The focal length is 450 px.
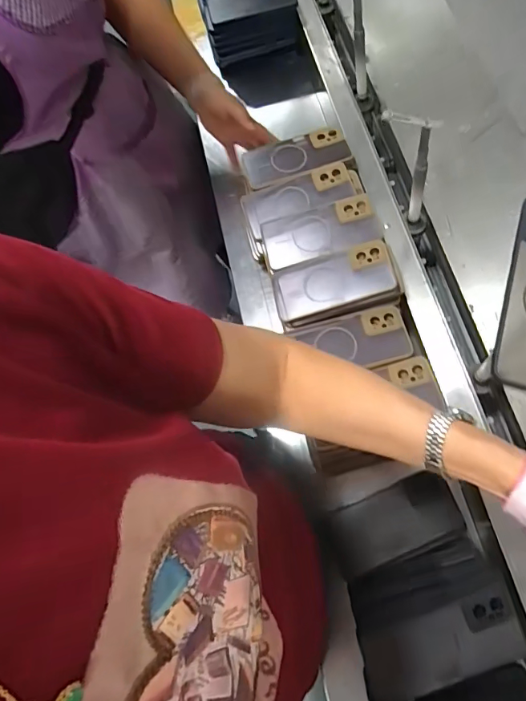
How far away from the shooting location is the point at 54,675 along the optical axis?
188mm

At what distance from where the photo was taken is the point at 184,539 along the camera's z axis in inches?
9.49

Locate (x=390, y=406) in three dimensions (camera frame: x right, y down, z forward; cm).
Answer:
(10.4, 4.3, 34.5)

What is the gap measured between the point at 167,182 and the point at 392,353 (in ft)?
1.64

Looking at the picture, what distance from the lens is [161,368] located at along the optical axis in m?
0.28

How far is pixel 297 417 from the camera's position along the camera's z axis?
1.226 ft

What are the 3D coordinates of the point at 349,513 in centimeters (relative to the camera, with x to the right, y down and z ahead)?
(12.0, 21.0, 58.8)

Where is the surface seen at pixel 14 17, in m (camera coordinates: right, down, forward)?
(-0.271, -0.378, 0.534)

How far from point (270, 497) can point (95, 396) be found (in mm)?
278

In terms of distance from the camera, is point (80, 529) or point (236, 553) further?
point (236, 553)

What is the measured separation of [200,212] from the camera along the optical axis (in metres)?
0.85

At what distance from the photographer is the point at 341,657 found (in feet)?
3.43

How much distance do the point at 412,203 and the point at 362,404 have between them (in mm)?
378

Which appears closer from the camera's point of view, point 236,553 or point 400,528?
point 236,553

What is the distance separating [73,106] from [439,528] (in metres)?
0.75

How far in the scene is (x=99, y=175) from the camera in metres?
0.72

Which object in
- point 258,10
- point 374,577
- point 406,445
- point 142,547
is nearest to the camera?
point 142,547

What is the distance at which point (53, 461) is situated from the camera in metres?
0.20

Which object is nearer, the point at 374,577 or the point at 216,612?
the point at 216,612

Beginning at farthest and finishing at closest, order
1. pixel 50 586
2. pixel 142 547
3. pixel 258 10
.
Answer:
pixel 258 10 → pixel 142 547 → pixel 50 586

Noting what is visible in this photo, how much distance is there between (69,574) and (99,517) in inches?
0.89

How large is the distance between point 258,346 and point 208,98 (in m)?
0.53

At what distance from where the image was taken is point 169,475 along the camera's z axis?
24.5cm
